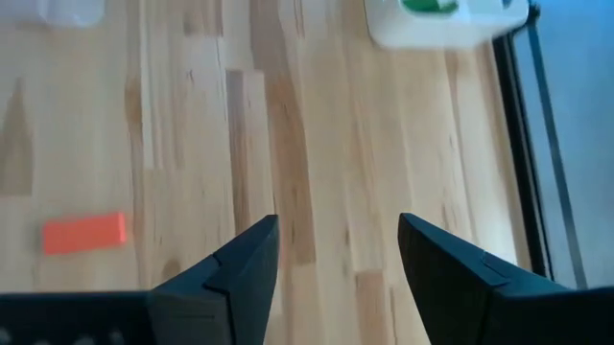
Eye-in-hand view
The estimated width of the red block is 31 mm.
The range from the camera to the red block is 283 mm.
